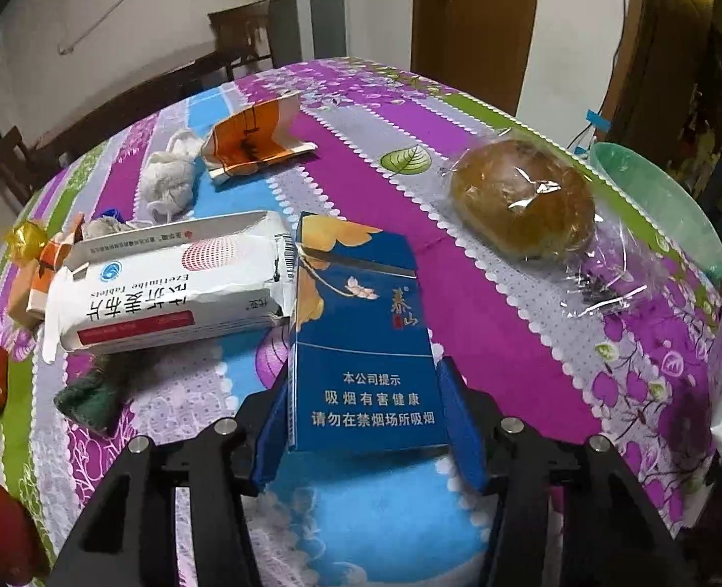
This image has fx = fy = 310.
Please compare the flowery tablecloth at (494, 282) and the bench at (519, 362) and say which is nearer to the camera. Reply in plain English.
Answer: Of the flowery tablecloth at (494, 282) and the bench at (519, 362), the one in front from the camera's view is the bench.
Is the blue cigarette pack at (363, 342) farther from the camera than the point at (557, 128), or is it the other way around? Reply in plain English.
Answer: When the blue cigarette pack at (363, 342) and the point at (557, 128) are compared by camera distance, the farther is the point at (557, 128).
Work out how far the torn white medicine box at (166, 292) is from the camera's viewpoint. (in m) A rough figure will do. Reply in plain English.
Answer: The range from the camera to the torn white medicine box at (166, 292) is 0.11 m.
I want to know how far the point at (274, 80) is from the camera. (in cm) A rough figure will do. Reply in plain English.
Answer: From the lens, the point at (274, 80) is about 41 cm away.
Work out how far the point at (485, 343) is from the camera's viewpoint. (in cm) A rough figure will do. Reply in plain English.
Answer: The point at (485, 343) sits 13 cm from the camera.
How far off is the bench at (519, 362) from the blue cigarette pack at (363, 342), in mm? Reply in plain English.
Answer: The vector from the blue cigarette pack at (363, 342) to the bench at (519, 362) has a length of 75 mm.
